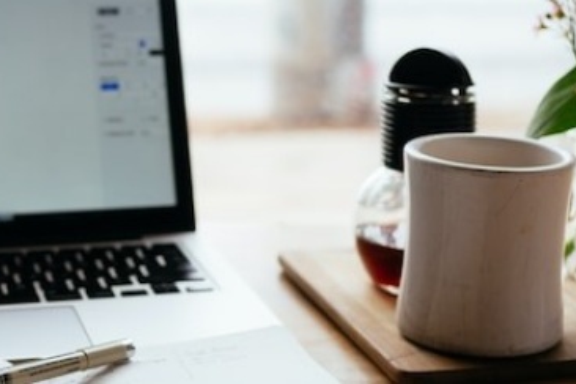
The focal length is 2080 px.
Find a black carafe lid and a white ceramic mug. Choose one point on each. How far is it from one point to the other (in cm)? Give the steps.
Black carafe lid: pixel (425, 101), depth ≈ 113.5 cm
White ceramic mug: pixel (483, 244), depth ≈ 103.4 cm
Offset in the image plane ≈ 7.7 cm
Depth offset = 113.5 − 103.4 = 10.1 cm
Straight-line distance = √(offset in the image plane² + depth offset²) = √(7.7² + 10.1²) = 12.7 cm
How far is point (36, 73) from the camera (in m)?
1.245
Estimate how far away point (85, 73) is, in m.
1.249
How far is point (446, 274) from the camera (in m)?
1.050
